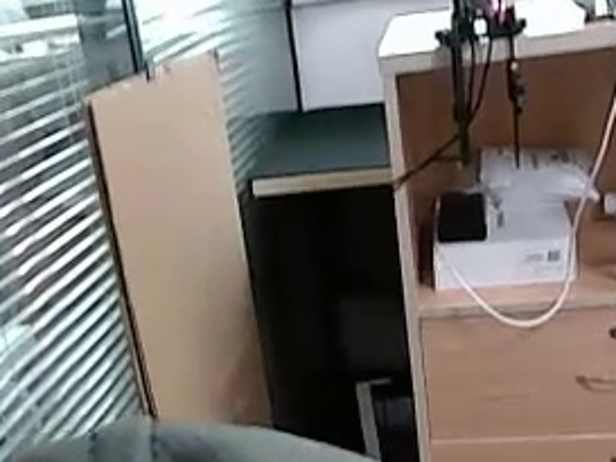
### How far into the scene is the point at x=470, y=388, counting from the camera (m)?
1.426 m

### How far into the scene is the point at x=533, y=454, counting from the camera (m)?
1.442 m

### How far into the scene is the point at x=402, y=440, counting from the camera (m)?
1.759 m

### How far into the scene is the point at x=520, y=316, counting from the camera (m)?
1.393 m

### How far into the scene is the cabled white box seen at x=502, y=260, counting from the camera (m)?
1.464 m

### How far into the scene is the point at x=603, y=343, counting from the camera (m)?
1.383 m

